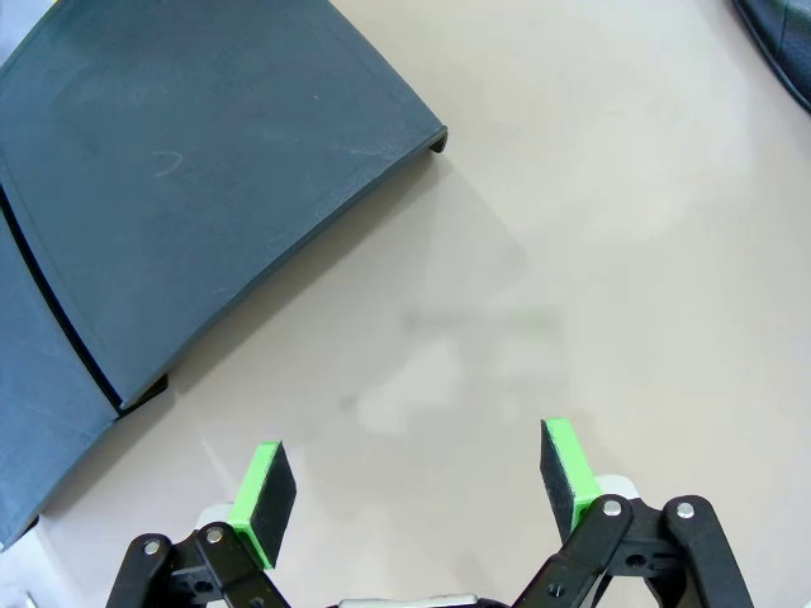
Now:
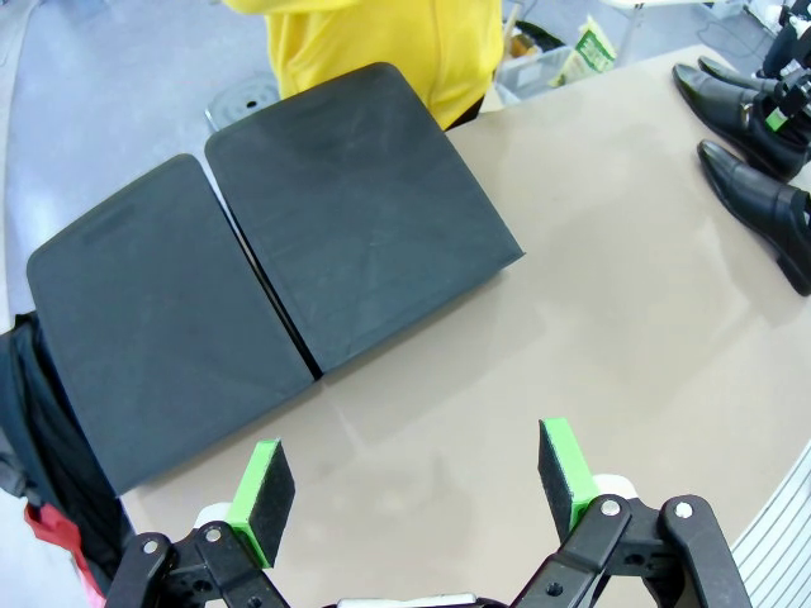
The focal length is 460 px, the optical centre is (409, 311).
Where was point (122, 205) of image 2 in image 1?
out of view
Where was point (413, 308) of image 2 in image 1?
[232, 277]
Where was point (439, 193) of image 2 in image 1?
[264, 49]
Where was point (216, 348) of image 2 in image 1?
[17, 379]
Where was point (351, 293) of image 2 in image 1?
[138, 268]
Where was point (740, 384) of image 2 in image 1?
out of view
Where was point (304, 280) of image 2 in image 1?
[79, 262]
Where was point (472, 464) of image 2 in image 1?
[397, 513]
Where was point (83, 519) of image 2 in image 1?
hidden
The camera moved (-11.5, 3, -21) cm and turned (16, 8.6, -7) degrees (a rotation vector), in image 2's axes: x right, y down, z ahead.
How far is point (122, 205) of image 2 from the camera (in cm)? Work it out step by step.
In image 1: out of view, so can't triangulate
Depth by eye ≈ 36.9 cm
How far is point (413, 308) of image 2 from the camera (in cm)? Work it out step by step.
In image 1: (232, 277)
Lens distortion: too large to triangulate
Depth by eye ≈ 39.6 cm
